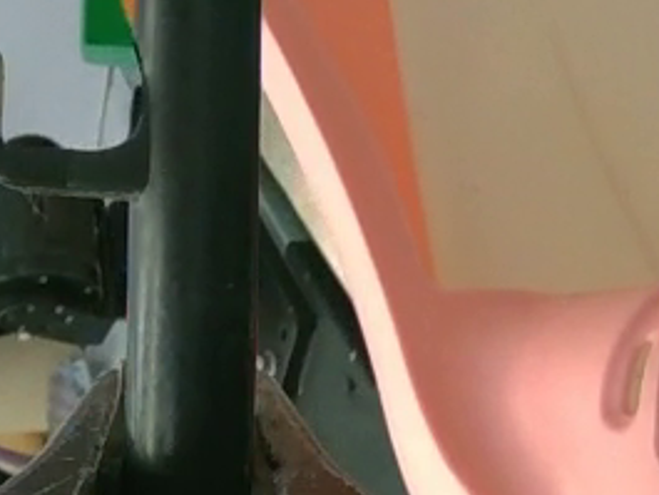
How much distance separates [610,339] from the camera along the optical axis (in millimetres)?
178

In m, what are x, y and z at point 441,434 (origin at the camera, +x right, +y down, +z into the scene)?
(0.019, 0.032, 0.190)

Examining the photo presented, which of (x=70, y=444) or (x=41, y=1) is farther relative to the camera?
(x=41, y=1)

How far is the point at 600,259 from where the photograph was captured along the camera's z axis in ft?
0.811

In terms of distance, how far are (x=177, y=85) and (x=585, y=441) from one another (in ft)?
0.327

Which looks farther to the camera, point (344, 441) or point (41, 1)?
point (41, 1)

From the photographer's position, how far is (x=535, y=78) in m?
0.257

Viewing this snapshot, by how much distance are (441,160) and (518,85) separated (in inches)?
1.17

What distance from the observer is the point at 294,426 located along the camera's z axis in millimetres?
123

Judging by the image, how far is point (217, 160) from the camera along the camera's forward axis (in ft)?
0.341

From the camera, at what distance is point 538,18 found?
26.2cm

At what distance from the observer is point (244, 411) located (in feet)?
0.346

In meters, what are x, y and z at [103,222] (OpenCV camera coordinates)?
(-0.111, -0.012, 0.514)

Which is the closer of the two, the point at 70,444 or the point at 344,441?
the point at 70,444

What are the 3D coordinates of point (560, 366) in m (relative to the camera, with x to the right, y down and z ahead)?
(0.038, 0.020, 0.184)

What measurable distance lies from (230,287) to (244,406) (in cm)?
1.2

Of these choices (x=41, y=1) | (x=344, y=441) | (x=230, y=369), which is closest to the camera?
(x=230, y=369)

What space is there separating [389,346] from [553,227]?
63 mm

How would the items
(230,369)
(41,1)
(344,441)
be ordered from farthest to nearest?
(41,1) → (344,441) → (230,369)

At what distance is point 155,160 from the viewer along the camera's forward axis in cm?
10.4

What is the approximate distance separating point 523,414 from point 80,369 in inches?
28.38

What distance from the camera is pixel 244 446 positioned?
10.5 centimetres
